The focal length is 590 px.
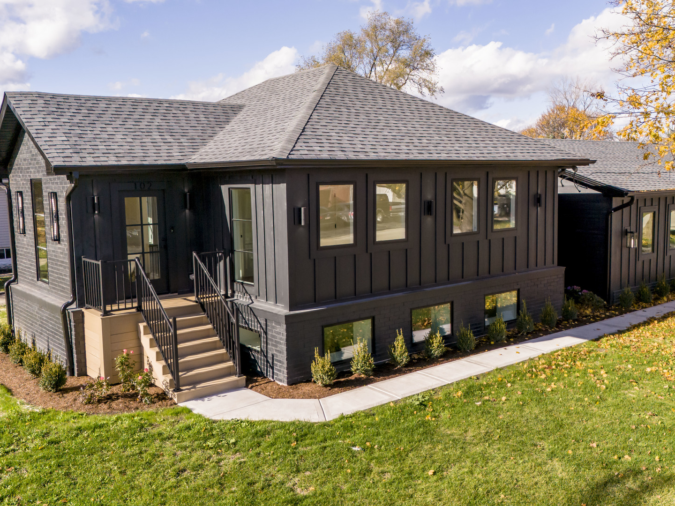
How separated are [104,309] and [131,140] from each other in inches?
127

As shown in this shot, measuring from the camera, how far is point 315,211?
9529 mm

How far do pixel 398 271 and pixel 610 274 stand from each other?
7017 mm

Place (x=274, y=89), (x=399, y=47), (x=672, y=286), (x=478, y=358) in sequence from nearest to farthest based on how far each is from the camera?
1. (x=478, y=358)
2. (x=274, y=89)
3. (x=672, y=286)
4. (x=399, y=47)

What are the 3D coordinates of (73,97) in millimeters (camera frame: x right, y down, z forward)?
(-5197, -3076, 11907)

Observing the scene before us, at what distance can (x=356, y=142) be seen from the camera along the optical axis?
10.2m

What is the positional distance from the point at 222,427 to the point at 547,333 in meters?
7.50

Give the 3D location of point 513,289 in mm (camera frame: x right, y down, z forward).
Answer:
(3778, 788, 12468)

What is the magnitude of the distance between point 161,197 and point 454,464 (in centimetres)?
722

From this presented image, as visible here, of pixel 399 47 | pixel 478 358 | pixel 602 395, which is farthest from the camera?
pixel 399 47

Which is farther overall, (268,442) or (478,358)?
(478,358)

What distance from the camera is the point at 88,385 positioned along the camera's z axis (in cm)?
927

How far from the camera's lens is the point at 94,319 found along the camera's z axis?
33.1ft

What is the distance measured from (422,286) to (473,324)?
1646 mm

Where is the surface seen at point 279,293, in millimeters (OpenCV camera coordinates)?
(-940, 658, 9637)

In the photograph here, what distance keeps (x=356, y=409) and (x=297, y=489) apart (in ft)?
7.41

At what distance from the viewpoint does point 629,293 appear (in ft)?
47.0

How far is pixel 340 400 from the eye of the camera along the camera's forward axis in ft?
28.6

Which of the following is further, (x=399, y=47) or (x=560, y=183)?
(x=399, y=47)

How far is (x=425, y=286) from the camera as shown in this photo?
11.1 m

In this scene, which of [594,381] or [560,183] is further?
[560,183]

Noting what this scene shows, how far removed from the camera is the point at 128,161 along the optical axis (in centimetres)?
1029

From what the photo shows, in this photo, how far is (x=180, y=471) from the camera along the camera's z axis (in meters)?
6.60
